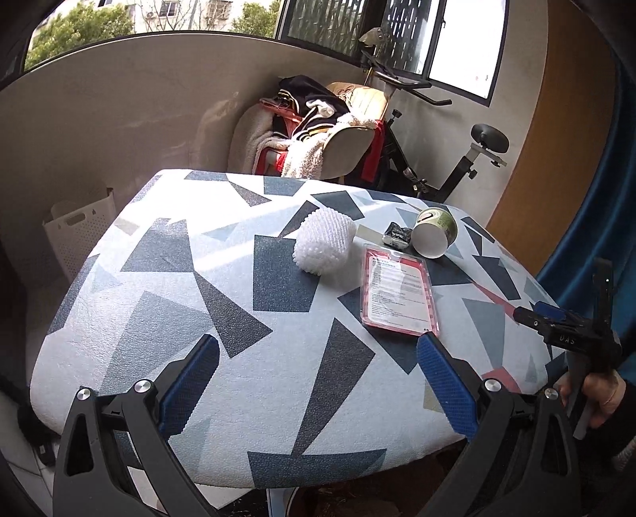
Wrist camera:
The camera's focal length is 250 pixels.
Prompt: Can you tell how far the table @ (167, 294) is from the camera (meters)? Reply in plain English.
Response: Approximately 0.249 m.

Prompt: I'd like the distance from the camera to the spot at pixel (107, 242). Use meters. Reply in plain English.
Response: Roughly 0.281 m from the viewpoint.

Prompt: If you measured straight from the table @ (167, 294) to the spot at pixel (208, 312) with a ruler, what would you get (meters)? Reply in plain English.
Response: About 0.059 m.

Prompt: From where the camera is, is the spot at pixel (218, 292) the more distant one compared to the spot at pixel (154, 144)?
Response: nope

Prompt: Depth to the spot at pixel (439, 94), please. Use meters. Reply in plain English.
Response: I'd say 1.082 m.

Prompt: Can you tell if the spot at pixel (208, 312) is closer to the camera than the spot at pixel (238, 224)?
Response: yep

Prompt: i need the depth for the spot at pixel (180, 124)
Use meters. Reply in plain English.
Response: About 0.848 m from the camera.

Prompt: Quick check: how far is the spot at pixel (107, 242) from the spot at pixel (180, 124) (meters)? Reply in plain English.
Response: 0.874 m or so.

